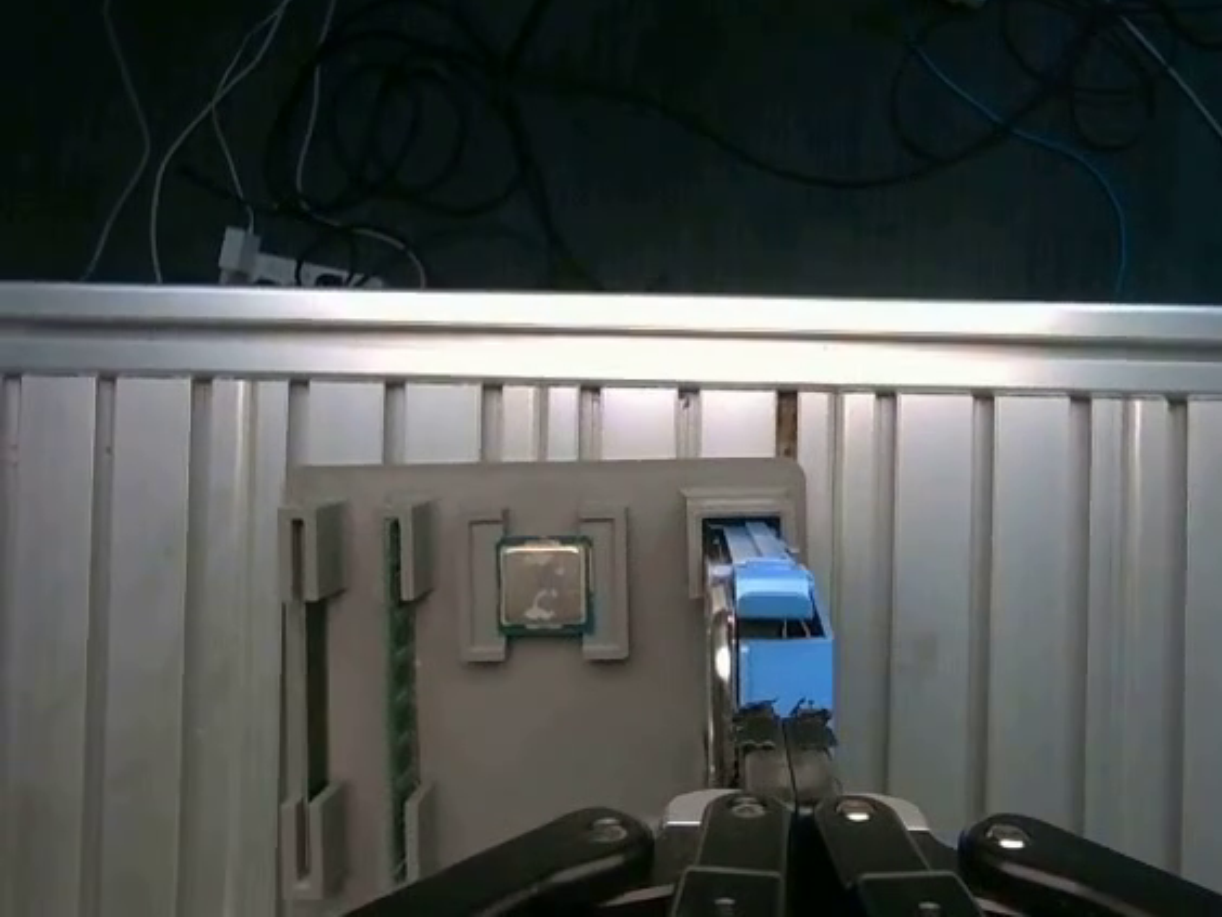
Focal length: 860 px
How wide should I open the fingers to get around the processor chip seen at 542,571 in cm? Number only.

3.4

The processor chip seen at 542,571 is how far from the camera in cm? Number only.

32.6

